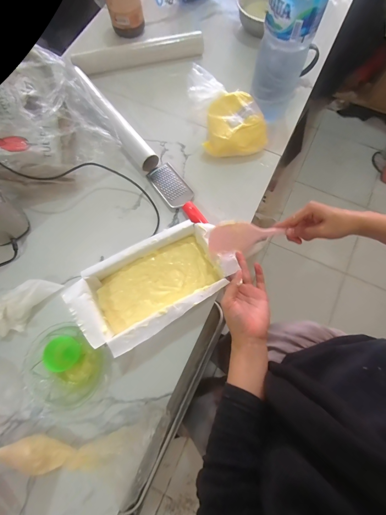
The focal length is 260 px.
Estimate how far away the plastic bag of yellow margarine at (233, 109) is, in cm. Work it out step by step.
Edges: (195, 63), (222, 157)
True size ≈ 20.1 cm
Size in the image = √((222 − 195)² + (157 − 63)²) = 98 px
Depth = focal length × true size / size in the image = 260 × 20.1 / 98 = 53.3 cm
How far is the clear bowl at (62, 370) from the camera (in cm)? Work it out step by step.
Edges: (68, 322), (68, 418)
True size ≈ 15.3 cm
Size in the image = 418 − 322 = 96 px
Depth = focal length × true size / size in the image = 260 × 15.3 / 96 = 41.4 cm
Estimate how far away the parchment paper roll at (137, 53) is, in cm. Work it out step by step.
Edges: (73, 64), (203, 41)
True size ≈ 32.0 cm
Size in the image = √((203 − 73)² + (64 − 41)²) = 132 px
Depth = focal length × true size / size in the image = 260 × 32.0 / 132 = 63.0 cm
